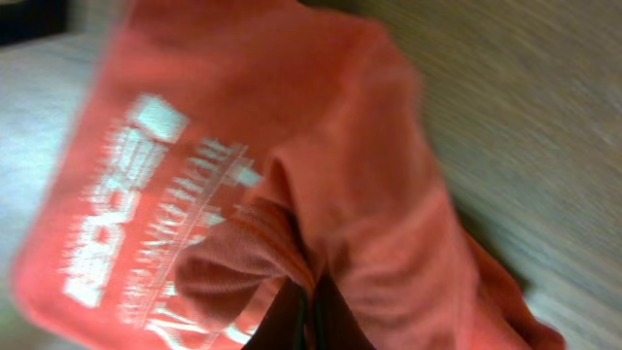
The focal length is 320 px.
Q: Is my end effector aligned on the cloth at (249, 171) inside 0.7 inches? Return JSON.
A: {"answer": false}
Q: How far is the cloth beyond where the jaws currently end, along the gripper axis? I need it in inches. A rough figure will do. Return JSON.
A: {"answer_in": 1}
